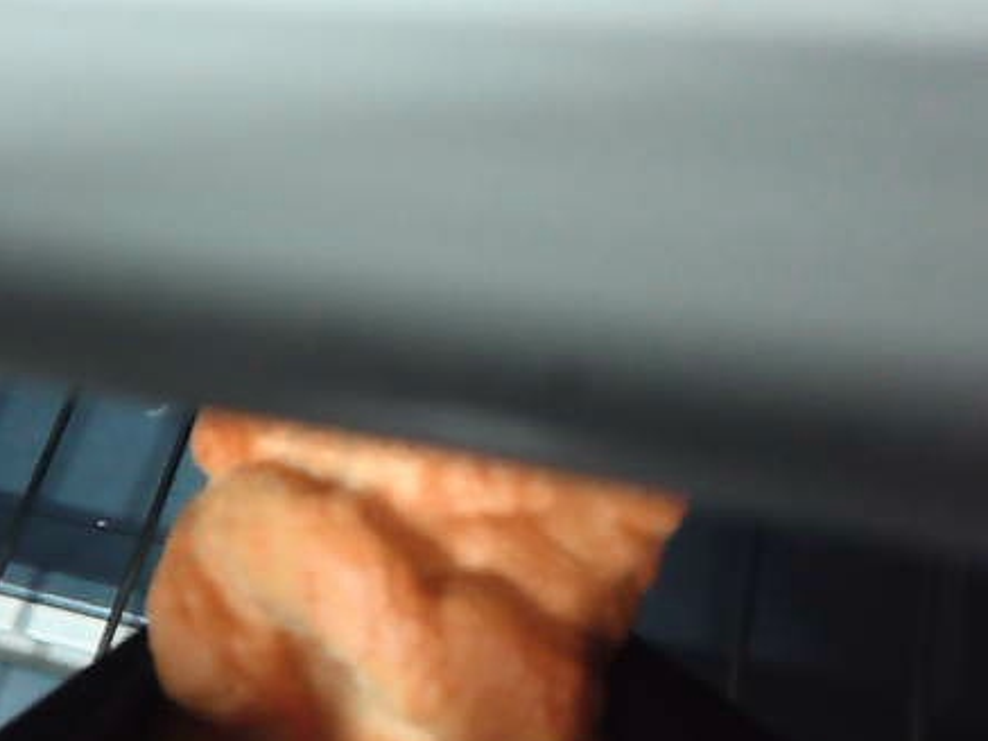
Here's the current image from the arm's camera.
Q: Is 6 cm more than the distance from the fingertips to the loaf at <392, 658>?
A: Yes.
